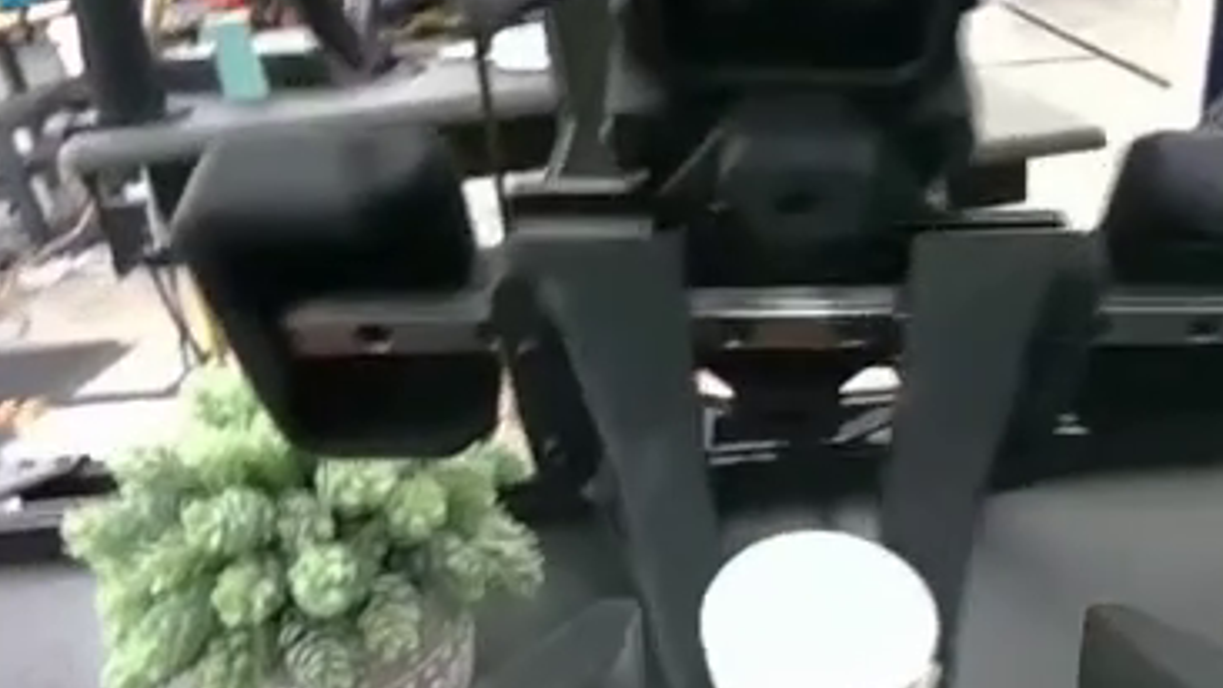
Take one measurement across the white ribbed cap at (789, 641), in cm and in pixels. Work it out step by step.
Real size ≈ 2.6 cm
Endpoints: (703, 641), (937, 641)
Size in pixels = 937 − 703 = 234 px
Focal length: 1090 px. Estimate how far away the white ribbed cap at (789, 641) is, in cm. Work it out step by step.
Distance = focal length × real size ÷ size in pixels = 1090 × 2.6 ÷ 234 = 12.1 cm
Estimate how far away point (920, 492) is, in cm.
15.6
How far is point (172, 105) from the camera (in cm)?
85.9
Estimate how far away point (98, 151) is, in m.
0.79
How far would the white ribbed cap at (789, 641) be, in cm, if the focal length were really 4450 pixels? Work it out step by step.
Distance = focal length × real size ÷ size in pixels = 4450 × 2.6 ÷ 234 = 49.4 cm
